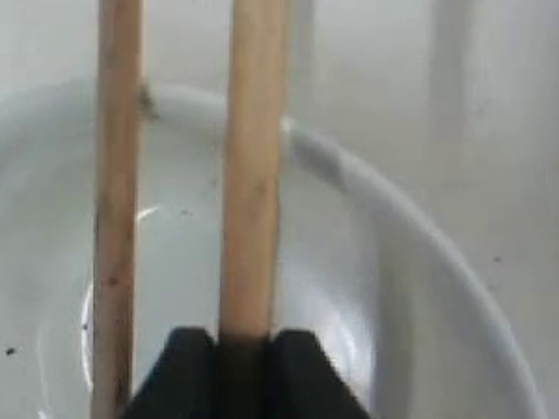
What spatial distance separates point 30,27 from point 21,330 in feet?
0.221

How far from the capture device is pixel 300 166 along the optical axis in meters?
0.188

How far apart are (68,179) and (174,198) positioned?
24 mm

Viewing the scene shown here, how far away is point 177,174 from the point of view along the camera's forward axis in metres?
0.190

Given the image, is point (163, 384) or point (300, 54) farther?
point (300, 54)

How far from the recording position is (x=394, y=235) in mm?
190

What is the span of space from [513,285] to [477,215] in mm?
16

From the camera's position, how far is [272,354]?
10.9 cm

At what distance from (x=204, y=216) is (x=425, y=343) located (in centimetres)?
5.3

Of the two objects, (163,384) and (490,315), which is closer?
(163,384)

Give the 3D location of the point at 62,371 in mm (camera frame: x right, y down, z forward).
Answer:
(-48, 36, 204)

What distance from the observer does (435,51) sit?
0.594 ft

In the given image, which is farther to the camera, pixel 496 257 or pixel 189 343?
pixel 496 257

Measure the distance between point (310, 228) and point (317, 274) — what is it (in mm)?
10

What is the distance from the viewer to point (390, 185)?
0.188 metres

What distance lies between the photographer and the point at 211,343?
0.365 ft

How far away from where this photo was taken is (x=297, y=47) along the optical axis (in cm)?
18.8

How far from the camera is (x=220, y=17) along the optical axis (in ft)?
0.623

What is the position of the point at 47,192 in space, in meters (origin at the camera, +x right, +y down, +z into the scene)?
(-0.046, -0.003, 0.179)

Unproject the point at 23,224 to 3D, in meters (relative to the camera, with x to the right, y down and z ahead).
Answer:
(-0.051, 0.003, 0.182)
